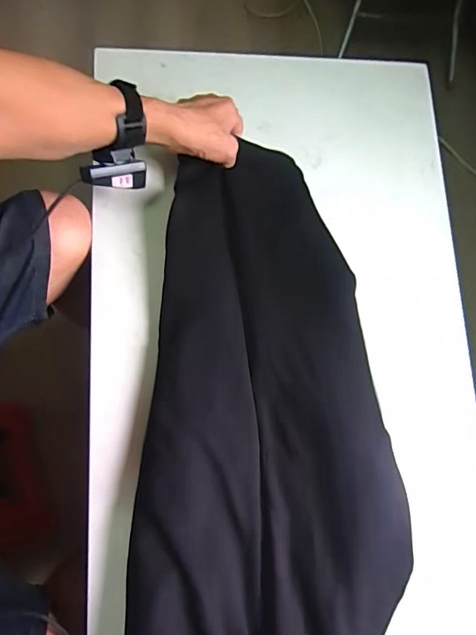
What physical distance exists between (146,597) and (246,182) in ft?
1.700

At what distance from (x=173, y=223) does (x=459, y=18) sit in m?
1.163

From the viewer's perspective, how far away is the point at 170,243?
51.4cm

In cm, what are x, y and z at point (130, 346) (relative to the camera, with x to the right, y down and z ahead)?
(-14.0, 4.5, 48.7)

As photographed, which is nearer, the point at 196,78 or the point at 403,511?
the point at 403,511

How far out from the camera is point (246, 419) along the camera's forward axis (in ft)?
1.346

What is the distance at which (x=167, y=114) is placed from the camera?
0.473 metres

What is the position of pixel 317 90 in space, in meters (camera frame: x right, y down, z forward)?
(0.107, -0.306, 0.659)

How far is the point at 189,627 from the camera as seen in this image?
1.121 ft

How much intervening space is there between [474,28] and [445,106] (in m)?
0.187

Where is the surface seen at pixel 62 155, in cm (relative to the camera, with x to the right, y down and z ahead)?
(-17.8, -14.9, 41.5)

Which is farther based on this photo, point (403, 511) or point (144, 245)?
point (144, 245)

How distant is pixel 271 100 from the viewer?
64.1 cm

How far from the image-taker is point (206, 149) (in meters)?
0.520

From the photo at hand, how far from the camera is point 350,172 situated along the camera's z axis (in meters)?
0.637

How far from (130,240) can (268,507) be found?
37.4 centimetres

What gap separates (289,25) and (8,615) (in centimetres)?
153.7

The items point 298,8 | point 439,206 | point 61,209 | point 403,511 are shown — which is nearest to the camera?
point 403,511

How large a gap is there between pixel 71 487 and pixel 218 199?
0.555m

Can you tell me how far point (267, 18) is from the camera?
1.347m

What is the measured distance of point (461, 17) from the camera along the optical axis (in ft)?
4.136

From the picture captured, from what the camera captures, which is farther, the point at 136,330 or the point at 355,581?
the point at 136,330

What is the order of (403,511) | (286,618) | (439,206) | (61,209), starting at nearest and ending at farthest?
(286,618)
(403,511)
(61,209)
(439,206)
